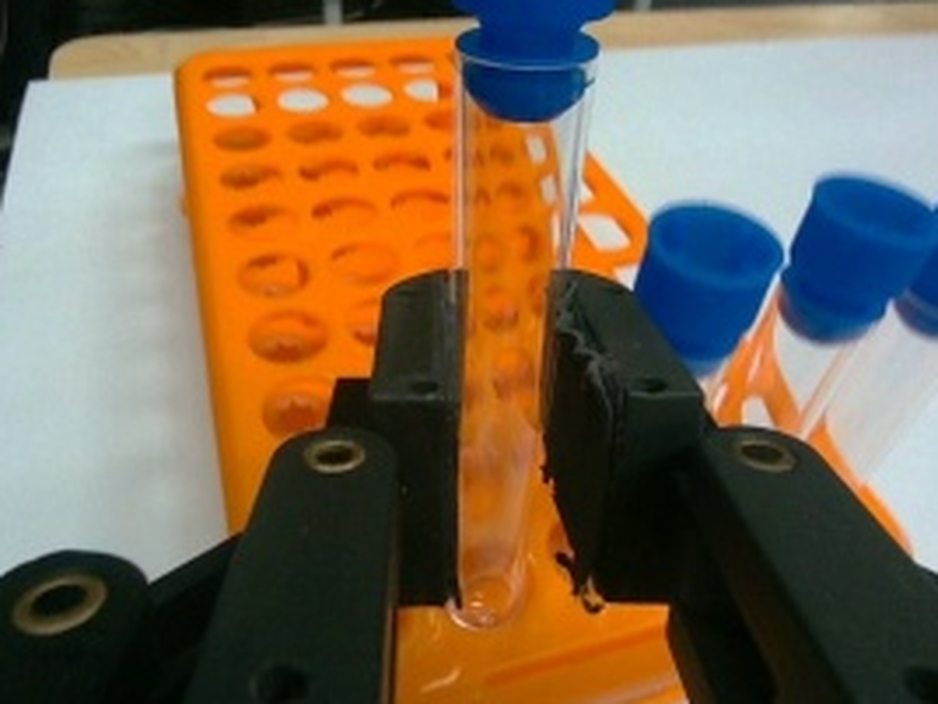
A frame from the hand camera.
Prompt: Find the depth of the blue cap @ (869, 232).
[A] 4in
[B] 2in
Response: A

